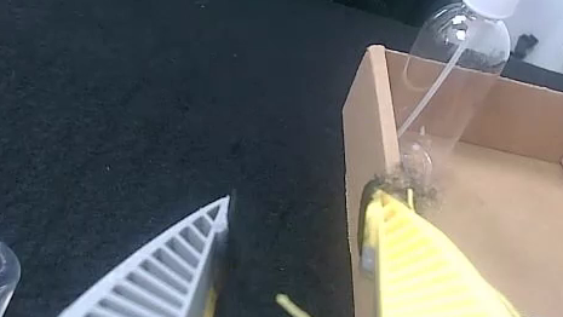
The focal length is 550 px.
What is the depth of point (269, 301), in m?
0.235
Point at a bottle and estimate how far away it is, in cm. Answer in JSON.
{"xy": [440, 94], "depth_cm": 26.8}
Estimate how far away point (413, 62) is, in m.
0.277
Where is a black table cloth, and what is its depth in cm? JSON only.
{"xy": [114, 85], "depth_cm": 30.7}
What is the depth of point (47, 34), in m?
0.325
